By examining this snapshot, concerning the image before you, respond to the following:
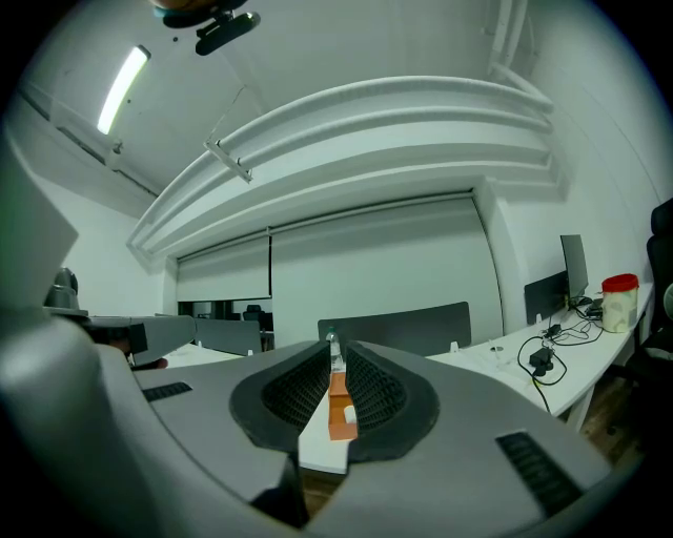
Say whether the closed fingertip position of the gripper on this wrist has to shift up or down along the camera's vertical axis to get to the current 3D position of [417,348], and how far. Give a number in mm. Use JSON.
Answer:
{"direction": "down", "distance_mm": 386}

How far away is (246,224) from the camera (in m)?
1.32

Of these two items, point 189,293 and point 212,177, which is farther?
point 189,293

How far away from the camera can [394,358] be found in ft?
0.26

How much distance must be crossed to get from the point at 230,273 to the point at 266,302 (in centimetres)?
54.0

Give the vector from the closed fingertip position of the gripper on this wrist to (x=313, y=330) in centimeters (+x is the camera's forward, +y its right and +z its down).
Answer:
(105.0, -17.1, 45.3)

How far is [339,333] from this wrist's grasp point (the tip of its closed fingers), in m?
0.79

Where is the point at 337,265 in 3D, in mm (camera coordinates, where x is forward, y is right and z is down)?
(1207, -2, 9)

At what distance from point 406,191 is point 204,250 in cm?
227.9

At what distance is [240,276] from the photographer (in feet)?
4.76

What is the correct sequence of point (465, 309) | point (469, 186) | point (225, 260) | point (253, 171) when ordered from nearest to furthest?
point (465, 309) → point (469, 186) → point (253, 171) → point (225, 260)

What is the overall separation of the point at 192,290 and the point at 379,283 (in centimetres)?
226.0

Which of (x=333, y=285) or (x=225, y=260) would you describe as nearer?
(x=333, y=285)

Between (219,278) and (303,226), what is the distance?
1.14 metres

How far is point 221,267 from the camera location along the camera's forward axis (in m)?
1.56

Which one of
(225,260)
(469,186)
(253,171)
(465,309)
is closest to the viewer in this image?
(465,309)

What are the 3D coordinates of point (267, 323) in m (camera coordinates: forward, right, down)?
(1.353, -0.640, 0.544)

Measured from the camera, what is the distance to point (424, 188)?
3.390 ft

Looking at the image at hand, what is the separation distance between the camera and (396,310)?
1035 mm

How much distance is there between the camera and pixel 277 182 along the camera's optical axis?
1156 millimetres

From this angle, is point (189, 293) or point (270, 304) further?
point (189, 293)

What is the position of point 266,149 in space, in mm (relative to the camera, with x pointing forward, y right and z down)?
(868, -464, -753)

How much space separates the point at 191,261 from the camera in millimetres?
1761

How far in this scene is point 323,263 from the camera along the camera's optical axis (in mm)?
1239

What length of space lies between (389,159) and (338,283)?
1.00m

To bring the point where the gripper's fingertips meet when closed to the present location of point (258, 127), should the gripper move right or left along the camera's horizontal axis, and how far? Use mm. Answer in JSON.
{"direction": "left", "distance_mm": 446}

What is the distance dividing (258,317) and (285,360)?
157.1 centimetres
